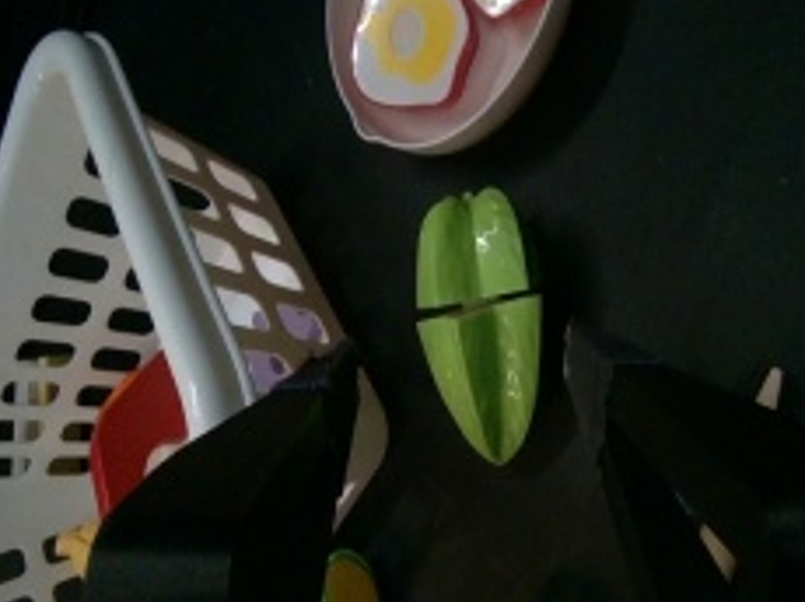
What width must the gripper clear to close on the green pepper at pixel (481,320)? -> ~4.7 centimetres
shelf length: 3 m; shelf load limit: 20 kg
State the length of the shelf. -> 3 m
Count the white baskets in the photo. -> There is one white basket.
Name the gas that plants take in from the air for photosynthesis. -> Carbon dioxide
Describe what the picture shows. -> A dark gripper reaches toward a green toy fruit or vegetable split across the middle, with a white plastic basket on the left and a pale dish holding a toy fried egg at the top.
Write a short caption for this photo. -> Gripper over toy food
